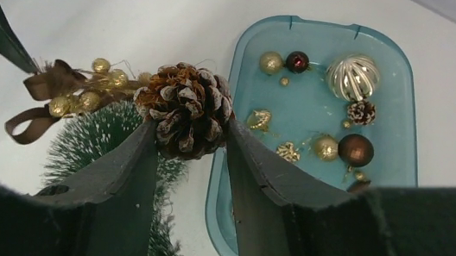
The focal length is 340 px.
How far in front of the end effector tip, along its axis, is the teal tray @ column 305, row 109 in centimetres? Roughly is fine. Number only. 23
Is the teal tray on the gripper's right or left side? right
If the jaws kept going straight ahead, would they pass within 3 cm of the pine cone @ column 187, row 98? True or false? True
